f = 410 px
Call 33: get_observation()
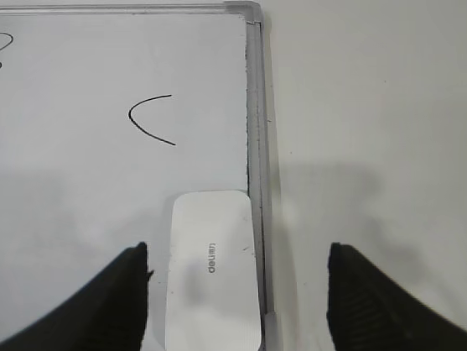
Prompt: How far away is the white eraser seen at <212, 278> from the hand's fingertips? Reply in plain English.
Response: Around 16.3 centimetres, I'd say.

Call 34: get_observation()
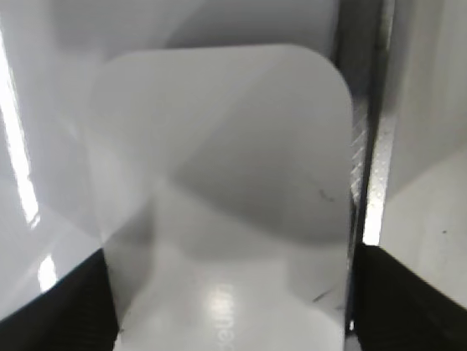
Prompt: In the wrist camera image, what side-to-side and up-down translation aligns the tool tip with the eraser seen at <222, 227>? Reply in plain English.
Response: Adjust 0.3 centimetres to the left and 2.2 centimetres up.

